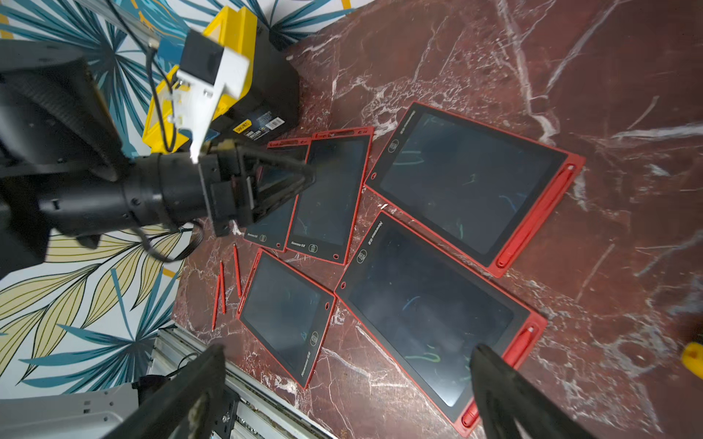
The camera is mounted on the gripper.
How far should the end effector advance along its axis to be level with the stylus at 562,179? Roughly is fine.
19cm from the fingertips.

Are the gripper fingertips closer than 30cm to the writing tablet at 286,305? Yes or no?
no

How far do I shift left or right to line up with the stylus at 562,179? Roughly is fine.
23cm right, more or less.

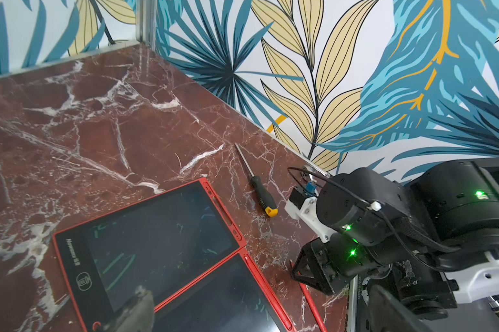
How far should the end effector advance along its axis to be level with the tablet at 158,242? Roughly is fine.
18cm from the fingertips.

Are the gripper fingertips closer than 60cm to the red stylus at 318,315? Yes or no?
yes

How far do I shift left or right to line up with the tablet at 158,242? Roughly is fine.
15cm left, more or less.

